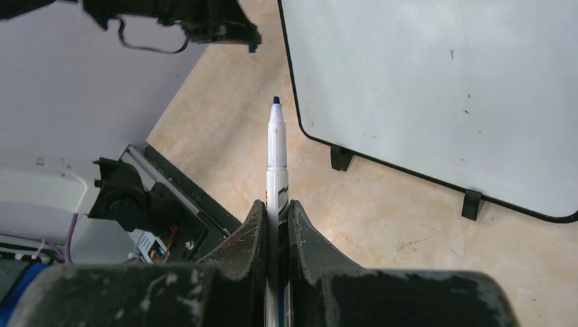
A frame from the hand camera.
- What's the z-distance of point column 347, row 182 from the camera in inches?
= 14.8
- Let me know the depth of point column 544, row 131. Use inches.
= 8.1
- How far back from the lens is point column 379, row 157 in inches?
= 13.1
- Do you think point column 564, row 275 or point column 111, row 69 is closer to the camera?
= point column 564, row 275
